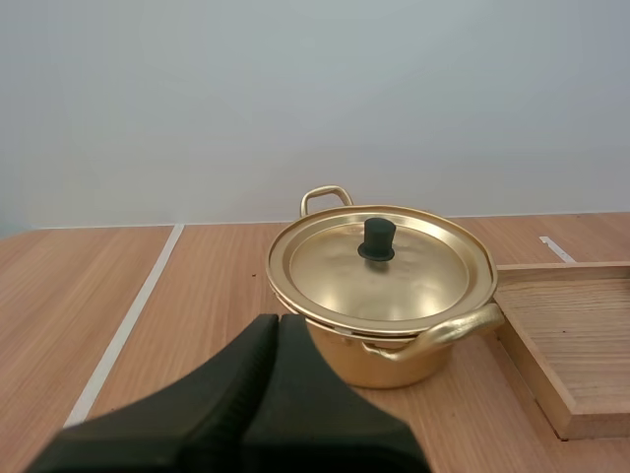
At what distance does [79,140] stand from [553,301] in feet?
1.717

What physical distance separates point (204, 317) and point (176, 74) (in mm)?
255

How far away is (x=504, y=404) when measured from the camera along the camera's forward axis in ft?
0.864

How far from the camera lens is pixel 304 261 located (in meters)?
0.294

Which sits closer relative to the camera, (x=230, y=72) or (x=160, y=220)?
(x=230, y=72)

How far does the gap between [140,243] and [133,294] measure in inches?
3.97

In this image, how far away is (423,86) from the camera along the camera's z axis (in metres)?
0.424

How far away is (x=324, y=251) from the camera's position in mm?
302

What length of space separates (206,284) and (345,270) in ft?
0.570

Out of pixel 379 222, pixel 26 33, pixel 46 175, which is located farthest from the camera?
pixel 46 175

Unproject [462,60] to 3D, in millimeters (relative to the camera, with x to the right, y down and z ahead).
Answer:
(152, -190, 412)

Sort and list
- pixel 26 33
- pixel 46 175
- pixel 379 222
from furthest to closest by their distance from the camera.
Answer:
pixel 46 175, pixel 26 33, pixel 379 222

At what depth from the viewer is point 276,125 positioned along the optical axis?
0.438 metres

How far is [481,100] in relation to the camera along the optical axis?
0.436 metres

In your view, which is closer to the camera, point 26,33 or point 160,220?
point 26,33

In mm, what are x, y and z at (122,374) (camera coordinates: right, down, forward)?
(-150, 105, 286)

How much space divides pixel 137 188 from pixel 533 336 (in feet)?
1.479

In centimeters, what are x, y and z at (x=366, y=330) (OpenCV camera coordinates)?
(2.6, 5.5, 22.2)

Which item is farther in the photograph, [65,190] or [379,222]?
[65,190]

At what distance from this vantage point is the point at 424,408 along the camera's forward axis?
10.28 inches

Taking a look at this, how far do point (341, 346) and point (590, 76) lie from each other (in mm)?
426

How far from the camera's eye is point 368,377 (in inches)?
10.32

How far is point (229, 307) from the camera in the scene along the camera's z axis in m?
0.354
